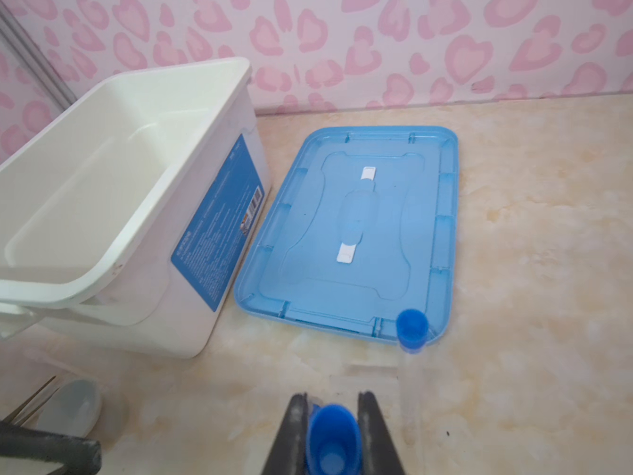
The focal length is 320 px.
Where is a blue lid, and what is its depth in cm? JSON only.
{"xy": [352, 250], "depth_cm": 39.0}
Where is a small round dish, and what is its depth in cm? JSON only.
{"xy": [69, 413], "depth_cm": 33.0}
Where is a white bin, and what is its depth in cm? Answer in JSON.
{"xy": [69, 246], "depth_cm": 39.3}
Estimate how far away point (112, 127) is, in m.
0.450
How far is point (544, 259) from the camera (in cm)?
34.2
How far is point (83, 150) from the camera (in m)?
0.412
